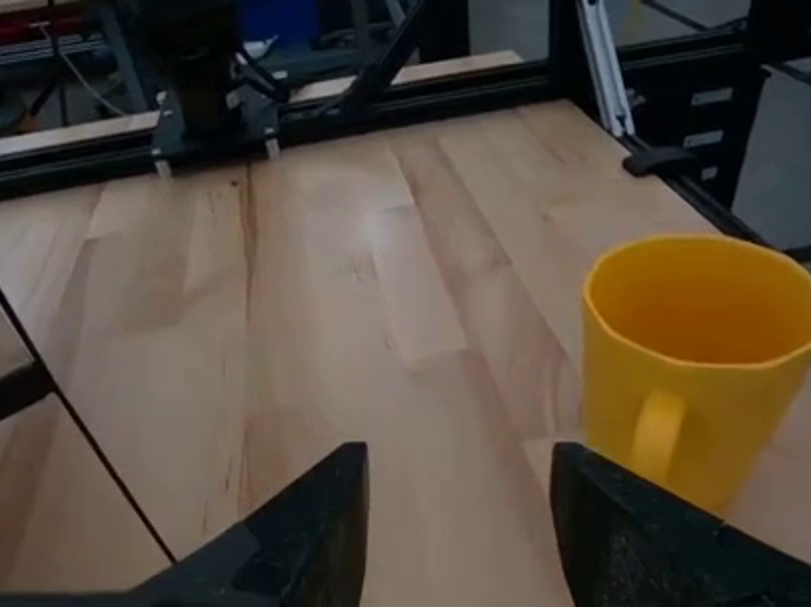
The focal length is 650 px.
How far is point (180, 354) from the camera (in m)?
0.406
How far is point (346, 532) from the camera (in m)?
0.082
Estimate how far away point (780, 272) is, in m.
0.257
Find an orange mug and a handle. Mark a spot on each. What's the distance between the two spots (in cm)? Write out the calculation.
Orange mug: at (708, 308), depth ≈ 28.8 cm
Handle: at (658, 428), depth ≈ 21.8 cm
Offset in the image plane ≈ 6.8 cm
Depth offset = 28.8 − 21.8 = 7.0 cm
Straight-line distance = √(offset in the image plane² + depth offset²) = √(6.8² + 7.0²) = 9.8 cm
